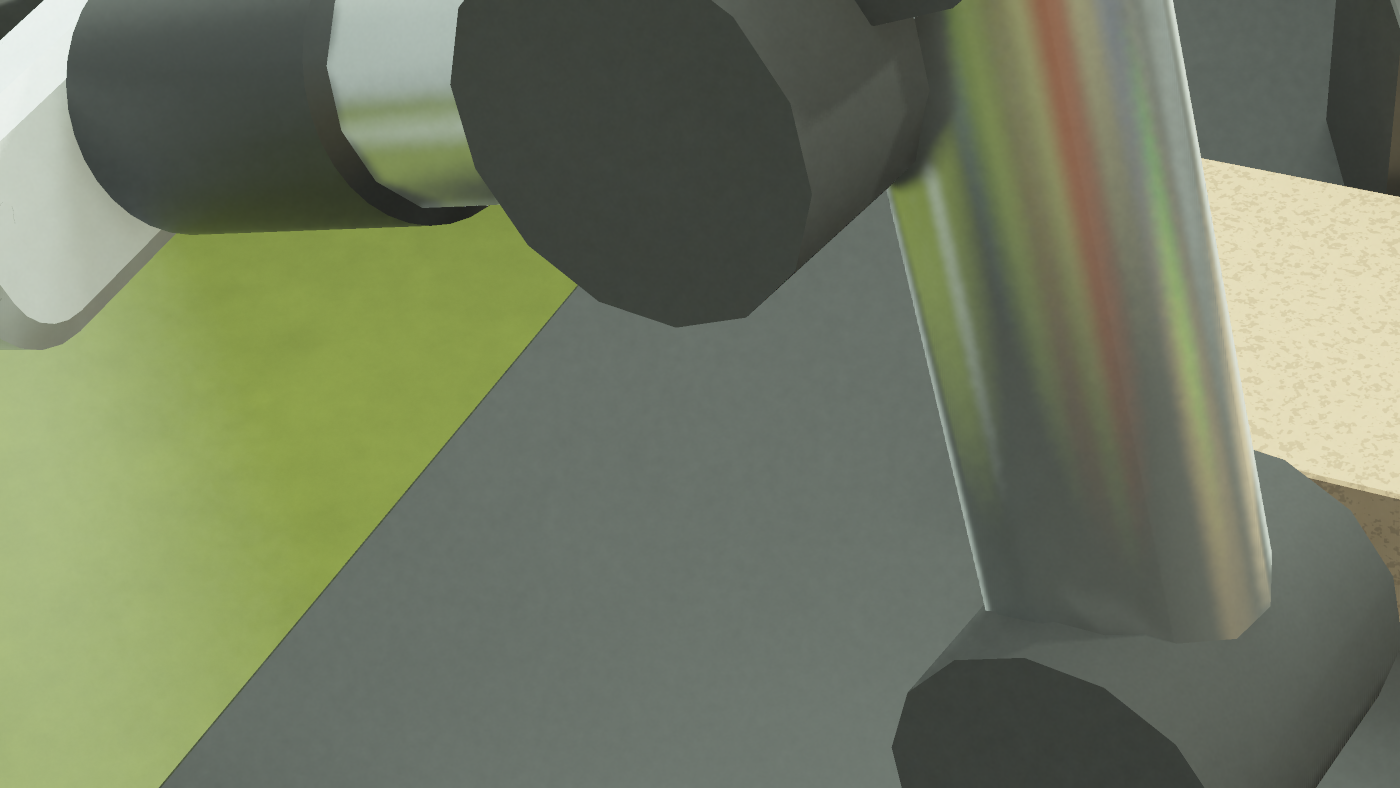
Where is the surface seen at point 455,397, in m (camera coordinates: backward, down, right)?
(-1.940, 0.002, -0.163)

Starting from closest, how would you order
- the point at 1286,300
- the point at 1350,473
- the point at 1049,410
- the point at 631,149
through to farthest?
the point at 631,149 < the point at 1049,410 < the point at 1350,473 < the point at 1286,300

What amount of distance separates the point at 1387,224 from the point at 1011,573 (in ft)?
1.035

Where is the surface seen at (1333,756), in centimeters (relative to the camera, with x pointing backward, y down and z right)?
(-48.1, 6.0, 10.5)

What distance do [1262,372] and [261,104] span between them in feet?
0.987

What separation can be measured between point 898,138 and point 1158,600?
88mm

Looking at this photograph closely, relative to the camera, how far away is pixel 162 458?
1901 millimetres

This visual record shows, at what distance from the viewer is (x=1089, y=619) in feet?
1.474

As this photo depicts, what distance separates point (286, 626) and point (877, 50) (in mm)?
1395

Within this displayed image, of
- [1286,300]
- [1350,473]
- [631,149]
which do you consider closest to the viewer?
[631,149]

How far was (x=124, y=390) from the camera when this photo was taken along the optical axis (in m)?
1.967

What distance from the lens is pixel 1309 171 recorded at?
2.713 feet

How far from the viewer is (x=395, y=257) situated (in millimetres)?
2086

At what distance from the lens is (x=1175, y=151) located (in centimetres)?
42.2

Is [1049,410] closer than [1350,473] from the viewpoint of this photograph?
Yes

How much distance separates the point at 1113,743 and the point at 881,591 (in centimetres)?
24.1

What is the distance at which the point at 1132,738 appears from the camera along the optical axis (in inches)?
17.41

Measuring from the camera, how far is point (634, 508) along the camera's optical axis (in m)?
0.716

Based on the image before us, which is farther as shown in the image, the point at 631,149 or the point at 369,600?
the point at 369,600

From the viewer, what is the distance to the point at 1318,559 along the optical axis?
0.472 m

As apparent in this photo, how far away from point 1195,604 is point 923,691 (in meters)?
0.046

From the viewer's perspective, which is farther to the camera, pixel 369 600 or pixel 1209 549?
pixel 369 600

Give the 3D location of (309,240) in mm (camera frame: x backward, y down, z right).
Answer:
(-2111, -112, -284)
